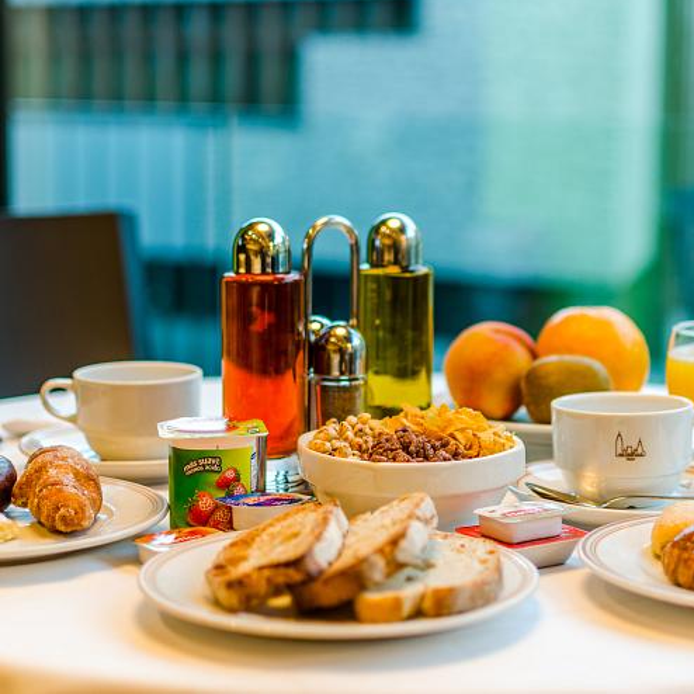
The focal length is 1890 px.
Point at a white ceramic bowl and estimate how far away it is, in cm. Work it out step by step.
Position in the image: (413, 476)
Edge pixels: (304, 476), (514, 482)
Size in the image = √((514 − 304)² + (482 − 476)²) = 210 px
True size ≈ 12.1 cm
Depth = focal length × true size / size in the image = 1890 × 12.1 / 210 = 108.9 cm
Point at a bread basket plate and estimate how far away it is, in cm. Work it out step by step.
Position in the image: (203, 610)
Edge pixels: (143, 593), (531, 593)
Size in the image = 531 − 143 = 388 px
True size ≈ 19.6 cm
Depth = focal length × true size / size in the image = 1890 × 19.6 / 388 = 95.5 cm
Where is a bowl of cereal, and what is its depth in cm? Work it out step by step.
Position in the image: (413, 460)
Edge pixels: (298, 457), (523, 462)
Size in the image = √((523 − 298)² + (462 − 457)²) = 225 px
True size ≈ 13.0 cm
Depth = focal length × true size / size in the image = 1890 × 13.0 / 225 = 109.2 cm
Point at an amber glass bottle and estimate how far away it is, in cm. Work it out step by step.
Position in the image: (263, 335)
Edge pixels: (257, 219), (271, 455)
Size in the image = √((271 − 257)² + (455 − 219)²) = 236 px
True size ≈ 15.6 cm
Depth = focal length × true size / size in the image = 1890 × 15.6 / 236 = 124.9 cm
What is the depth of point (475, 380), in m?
1.357
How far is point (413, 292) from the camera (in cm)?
131.0
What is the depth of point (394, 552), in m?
0.938
